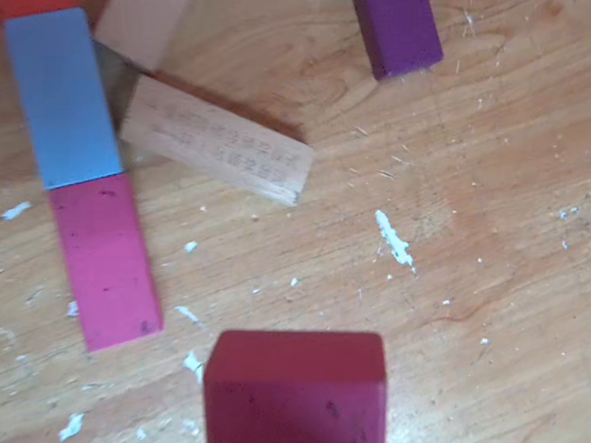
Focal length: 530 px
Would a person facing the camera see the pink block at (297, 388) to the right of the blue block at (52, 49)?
no

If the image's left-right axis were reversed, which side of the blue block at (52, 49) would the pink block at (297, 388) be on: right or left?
left

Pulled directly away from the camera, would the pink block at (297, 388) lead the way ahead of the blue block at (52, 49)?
no

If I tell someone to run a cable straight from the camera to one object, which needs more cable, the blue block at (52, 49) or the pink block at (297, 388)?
the blue block

